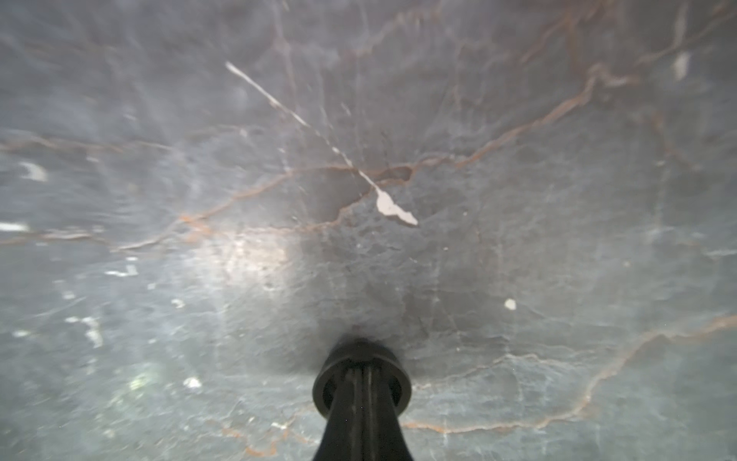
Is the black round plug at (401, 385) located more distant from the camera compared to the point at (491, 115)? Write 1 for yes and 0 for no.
1
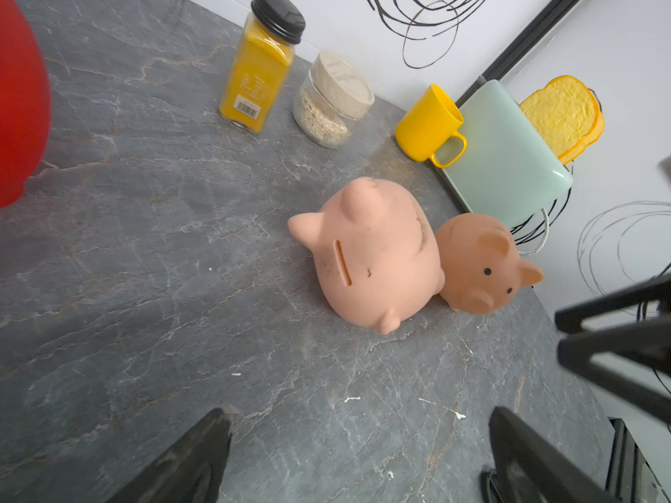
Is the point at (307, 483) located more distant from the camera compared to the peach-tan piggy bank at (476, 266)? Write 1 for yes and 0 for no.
0
